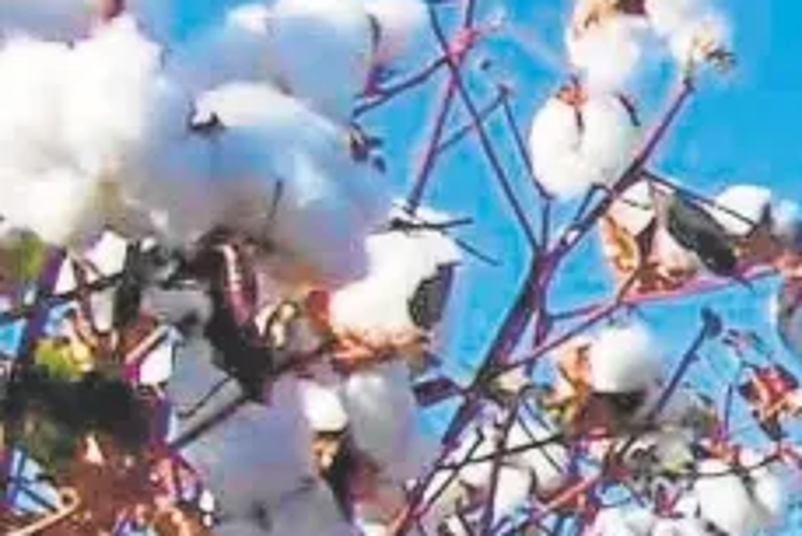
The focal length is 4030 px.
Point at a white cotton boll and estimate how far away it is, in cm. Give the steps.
Pixel: (120, 99)
Edges: (106, 176), (131, 19)
Size in the image = √((131 - 106)² + (176 - 19)²) = 159 px
True size ≈ 5.9 cm
Depth = focal length × true size / size in the image = 4030 × 5.9 / 159 = 149.5 cm
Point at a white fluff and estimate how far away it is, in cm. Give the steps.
Pixel: (583, 145)
Edges: (534, 169), (635, 117)
Size in the image = √((635 - 534)² + (169 - 117)²) = 114 px
True size ≈ 6.0 cm
Depth = focal length × true size / size in the image = 4030 × 6.0 / 114 = 212.1 cm
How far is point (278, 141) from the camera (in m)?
1.514
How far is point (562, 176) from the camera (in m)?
2.138
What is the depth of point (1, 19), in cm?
155.6
